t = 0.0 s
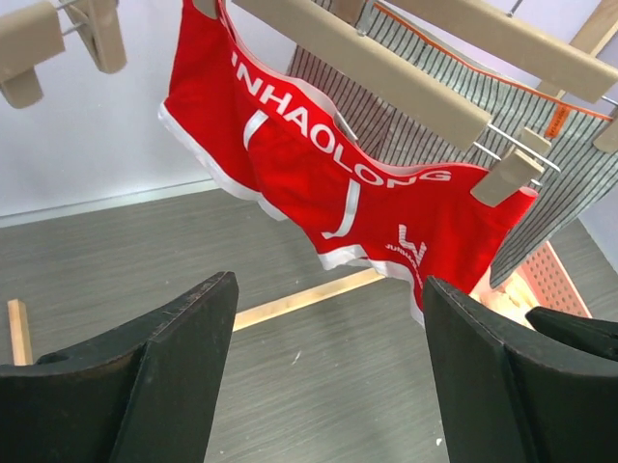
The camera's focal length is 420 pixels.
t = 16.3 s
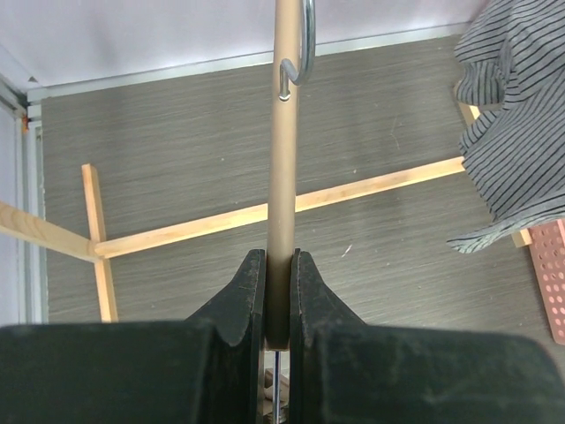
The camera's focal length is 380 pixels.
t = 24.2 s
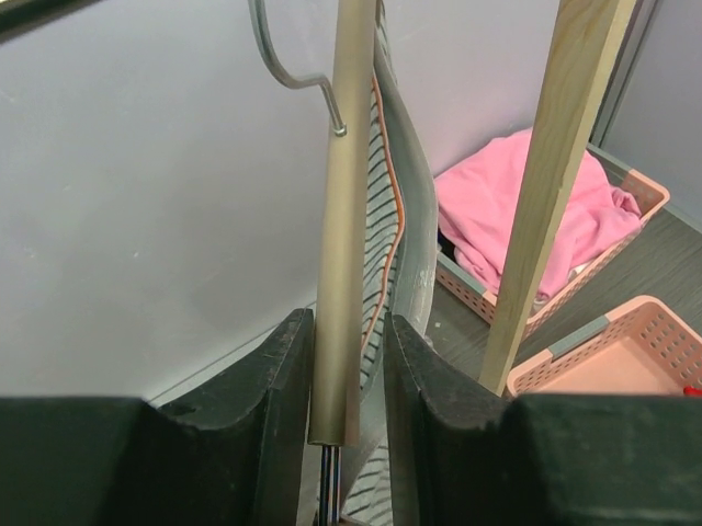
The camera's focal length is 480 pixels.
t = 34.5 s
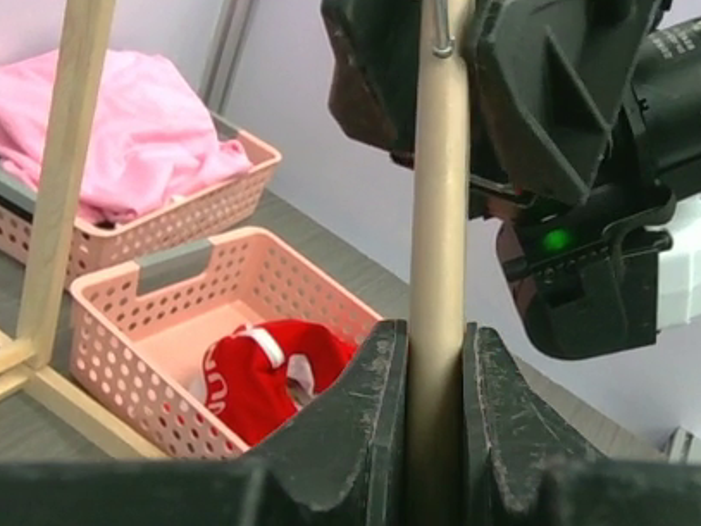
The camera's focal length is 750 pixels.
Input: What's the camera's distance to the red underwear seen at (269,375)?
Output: The depth is 0.542 metres.
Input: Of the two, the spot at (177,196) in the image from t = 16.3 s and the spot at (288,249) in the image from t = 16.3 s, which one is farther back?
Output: The spot at (177,196) in the image from t = 16.3 s is deeper.
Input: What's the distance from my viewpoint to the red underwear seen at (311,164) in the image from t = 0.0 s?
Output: The camera is 0.329 metres from the red underwear seen at (311,164) in the image from t = 0.0 s.
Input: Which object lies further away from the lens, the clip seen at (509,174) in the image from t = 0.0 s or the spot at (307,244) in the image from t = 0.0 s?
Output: The spot at (307,244) in the image from t = 0.0 s, by depth.
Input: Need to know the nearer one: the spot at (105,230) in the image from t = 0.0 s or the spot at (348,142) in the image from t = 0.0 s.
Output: The spot at (348,142) in the image from t = 0.0 s.
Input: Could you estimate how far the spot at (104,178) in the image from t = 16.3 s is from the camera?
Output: 0.575 metres.
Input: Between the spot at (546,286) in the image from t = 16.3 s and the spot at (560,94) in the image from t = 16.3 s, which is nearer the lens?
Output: Should be the spot at (560,94) in the image from t = 16.3 s.
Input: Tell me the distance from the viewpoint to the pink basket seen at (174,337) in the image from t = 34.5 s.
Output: The depth is 0.681 metres.
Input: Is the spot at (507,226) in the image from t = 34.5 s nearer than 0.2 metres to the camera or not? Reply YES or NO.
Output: NO.
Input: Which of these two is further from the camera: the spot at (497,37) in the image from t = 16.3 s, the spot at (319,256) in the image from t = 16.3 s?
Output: The spot at (319,256) in the image from t = 16.3 s is farther.
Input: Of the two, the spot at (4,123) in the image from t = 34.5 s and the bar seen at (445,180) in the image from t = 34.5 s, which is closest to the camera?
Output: I'd say the bar seen at (445,180) in the image from t = 34.5 s.
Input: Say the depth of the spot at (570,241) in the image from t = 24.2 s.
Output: Roughly 0.584 metres from the viewpoint.
